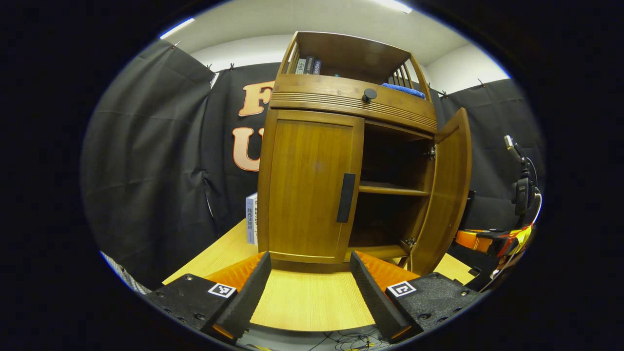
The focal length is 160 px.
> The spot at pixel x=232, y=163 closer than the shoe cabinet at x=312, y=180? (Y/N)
N
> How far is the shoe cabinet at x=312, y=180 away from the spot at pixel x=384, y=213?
578 millimeters
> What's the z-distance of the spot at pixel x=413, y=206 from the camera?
512 millimeters
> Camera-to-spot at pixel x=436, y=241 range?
330 millimeters
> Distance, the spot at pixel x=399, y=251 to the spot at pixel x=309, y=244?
379 millimeters
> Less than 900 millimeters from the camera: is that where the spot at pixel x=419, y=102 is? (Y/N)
Y
